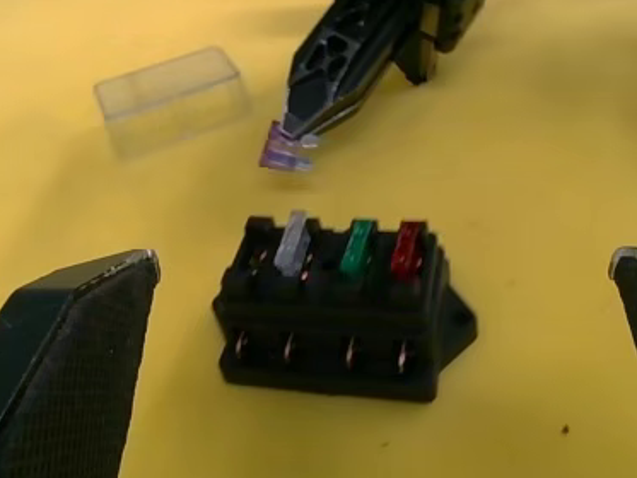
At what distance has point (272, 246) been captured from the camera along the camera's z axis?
0.663 ft

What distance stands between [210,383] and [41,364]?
0.15m

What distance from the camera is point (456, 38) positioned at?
0.28 metres

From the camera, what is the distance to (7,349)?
0.07 m

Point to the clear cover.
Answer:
[173,99]

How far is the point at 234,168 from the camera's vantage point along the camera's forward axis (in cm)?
28.7

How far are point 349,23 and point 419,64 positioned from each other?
0.05 meters

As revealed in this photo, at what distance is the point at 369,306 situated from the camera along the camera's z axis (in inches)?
7.11

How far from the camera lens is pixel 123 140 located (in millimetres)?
320

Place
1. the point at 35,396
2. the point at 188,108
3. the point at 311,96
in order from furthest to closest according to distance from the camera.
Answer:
the point at 188,108, the point at 311,96, the point at 35,396

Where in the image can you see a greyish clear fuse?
[292,243]

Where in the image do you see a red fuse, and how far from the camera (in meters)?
(407,250), 0.185 meters

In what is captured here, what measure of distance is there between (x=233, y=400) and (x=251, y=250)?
45 mm

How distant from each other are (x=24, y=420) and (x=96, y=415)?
0.02m

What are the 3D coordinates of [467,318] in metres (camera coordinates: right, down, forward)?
(0.043, 0.023, 0.199)

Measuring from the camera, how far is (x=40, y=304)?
2.93 inches

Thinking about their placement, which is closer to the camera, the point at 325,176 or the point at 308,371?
the point at 308,371

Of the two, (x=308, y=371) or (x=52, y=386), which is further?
(x=308, y=371)

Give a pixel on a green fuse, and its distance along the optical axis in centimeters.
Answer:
[361, 246], 19.0 centimeters

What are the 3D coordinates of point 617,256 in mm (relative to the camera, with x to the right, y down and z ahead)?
(45, 3, 103)

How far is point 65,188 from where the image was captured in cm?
30.2
